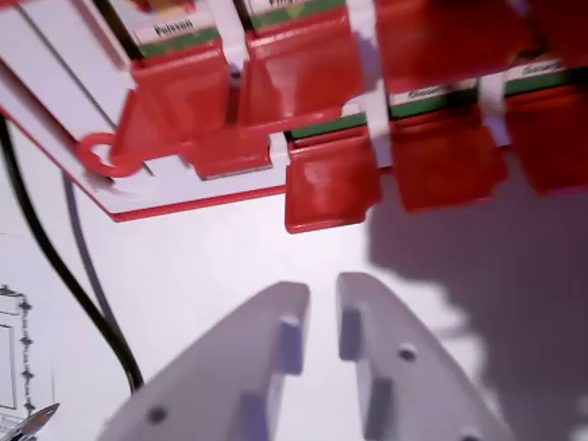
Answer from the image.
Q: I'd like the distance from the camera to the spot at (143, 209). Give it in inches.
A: 6.8
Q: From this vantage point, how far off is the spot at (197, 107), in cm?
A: 10.9
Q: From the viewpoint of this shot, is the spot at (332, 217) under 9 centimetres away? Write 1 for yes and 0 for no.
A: 0
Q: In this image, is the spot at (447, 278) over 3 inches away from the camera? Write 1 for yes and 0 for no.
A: 1
